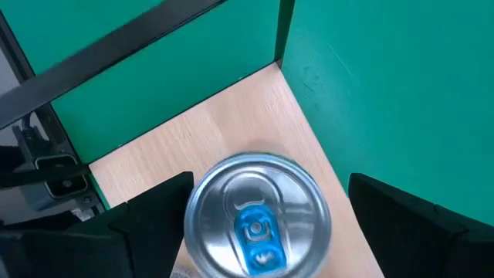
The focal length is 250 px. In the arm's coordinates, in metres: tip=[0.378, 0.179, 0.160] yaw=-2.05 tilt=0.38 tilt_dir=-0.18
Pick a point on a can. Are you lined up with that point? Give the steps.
Can: at (258, 219)
Spot straight below the gripper: (273, 182)
Offset right in the image ≈ -0.005 m
Offset up in the image ≈ -0.009 m
Image right, in the arm's axes = (cos(yaw), sin(yaw)) = (cos(-2.05), sin(-2.05)) = (-0.461, -0.887)
Image up, in the arm's axes = (-sin(yaw), cos(yaw)) = (0.887, -0.461)
Move = offset right × image right + offset up × image up = -0.005 × (-0.461, -0.887) + (-0.009) × (0.887, -0.461) = (-0.006, 0.009) m
Goal = tip + move = (0.378, 0.179) + (-0.006, 0.009) = (0.372, 0.188) m
Length of the move = √((-0.006)² + 0.009²) = 0.011 m
Lined up (within 0.02 m)? 0.011 < 0.02, so yes
